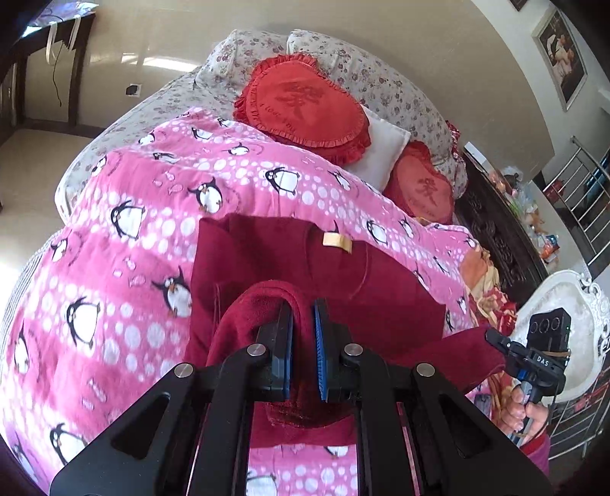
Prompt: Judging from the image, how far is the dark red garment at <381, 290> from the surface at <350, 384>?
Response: 29.4 centimeters.

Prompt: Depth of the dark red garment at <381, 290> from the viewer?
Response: 33.9 centimeters.

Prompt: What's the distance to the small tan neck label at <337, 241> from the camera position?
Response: 32.2 centimeters.

